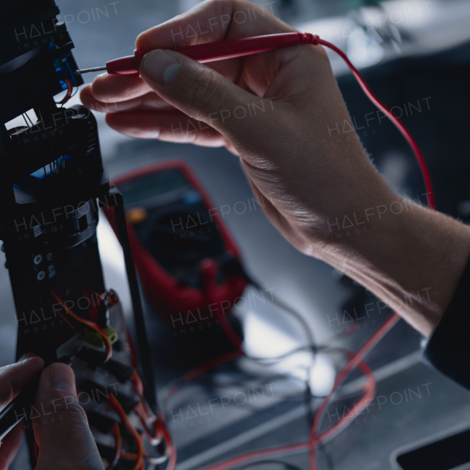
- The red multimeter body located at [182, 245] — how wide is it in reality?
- ~63 mm
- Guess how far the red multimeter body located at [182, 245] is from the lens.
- ~412 mm
